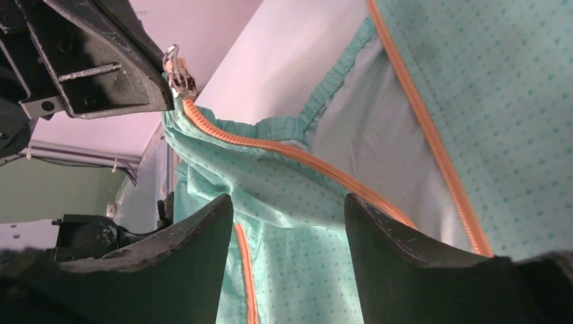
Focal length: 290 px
the orange zip tape at pixel (x=297, y=156) vs the slider at pixel (x=178, y=73) nearer	The slider
the surface at (x=503, y=200) camera distance	13 cm
the surface at (x=290, y=192) camera distance	16 cm
camera-nearest of the surface at (x=525, y=17) and the surface at (x=313, y=296)	The surface at (x=525, y=17)
Euclidean the surface at (x=525, y=17)–the surface at (x=290, y=192)	14 cm
